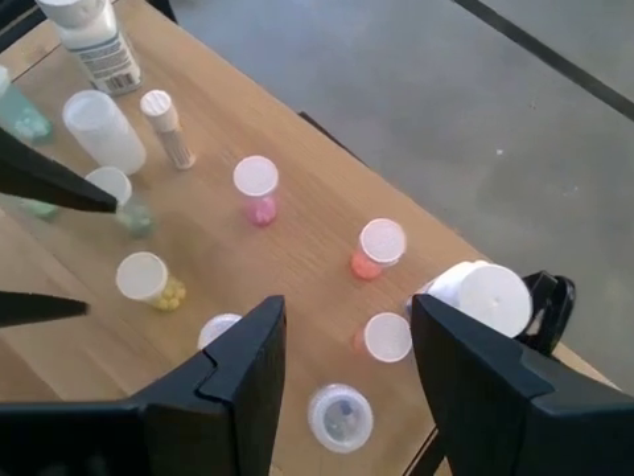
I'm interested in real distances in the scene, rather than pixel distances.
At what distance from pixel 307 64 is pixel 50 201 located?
1.484 m

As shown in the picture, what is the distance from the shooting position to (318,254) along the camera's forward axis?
1.006 feet

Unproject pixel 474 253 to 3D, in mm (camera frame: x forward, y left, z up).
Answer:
(315, -116, -11)

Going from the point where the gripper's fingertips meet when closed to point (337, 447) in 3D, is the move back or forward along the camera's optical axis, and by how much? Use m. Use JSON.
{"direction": "forward", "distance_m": 0.105}

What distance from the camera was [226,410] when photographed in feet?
0.181

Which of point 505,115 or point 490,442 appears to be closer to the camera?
point 490,442

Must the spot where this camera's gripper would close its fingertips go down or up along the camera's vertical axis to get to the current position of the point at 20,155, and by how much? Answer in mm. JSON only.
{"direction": "up", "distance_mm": 51}

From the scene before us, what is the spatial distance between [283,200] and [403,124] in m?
1.249

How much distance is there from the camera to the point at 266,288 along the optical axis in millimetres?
297

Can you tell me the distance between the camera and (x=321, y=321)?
293mm

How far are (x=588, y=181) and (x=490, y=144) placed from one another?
34.9 cm

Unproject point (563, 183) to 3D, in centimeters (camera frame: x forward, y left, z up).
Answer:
(143.2, -82.9, 18.4)

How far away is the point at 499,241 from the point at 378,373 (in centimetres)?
119.9

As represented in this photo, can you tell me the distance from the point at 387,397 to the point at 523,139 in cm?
144.3

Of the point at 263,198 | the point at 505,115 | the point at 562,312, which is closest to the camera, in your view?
the point at 263,198

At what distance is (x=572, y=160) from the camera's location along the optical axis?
1.462 metres

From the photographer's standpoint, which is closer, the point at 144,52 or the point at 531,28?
the point at 144,52

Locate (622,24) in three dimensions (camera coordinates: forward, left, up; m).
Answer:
(1.676, -1.207, 0.843)

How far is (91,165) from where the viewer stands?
31.5cm

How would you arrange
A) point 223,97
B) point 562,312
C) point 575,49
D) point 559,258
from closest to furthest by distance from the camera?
point 223,97, point 562,312, point 559,258, point 575,49

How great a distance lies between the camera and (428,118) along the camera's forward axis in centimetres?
148.3

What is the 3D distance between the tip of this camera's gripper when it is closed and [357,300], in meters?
0.192

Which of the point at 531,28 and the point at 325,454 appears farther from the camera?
the point at 531,28

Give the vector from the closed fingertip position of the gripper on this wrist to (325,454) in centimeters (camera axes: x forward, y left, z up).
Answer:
(15.8, 0.5, -11.7)

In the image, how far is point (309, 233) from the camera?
0.311 metres

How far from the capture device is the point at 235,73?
1.140 feet

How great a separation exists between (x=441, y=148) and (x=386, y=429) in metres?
1.304
